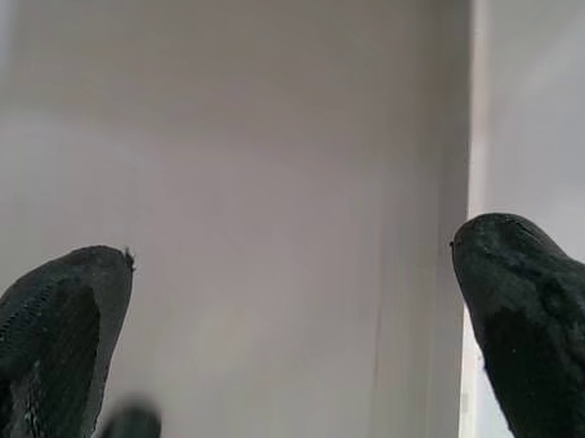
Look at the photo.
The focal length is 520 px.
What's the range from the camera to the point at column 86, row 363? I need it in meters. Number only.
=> 0.078
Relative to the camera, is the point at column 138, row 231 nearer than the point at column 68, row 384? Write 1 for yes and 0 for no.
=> 0
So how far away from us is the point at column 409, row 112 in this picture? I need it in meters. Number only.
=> 0.835
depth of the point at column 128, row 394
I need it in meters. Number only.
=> 0.621
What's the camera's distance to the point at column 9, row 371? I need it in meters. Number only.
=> 0.060
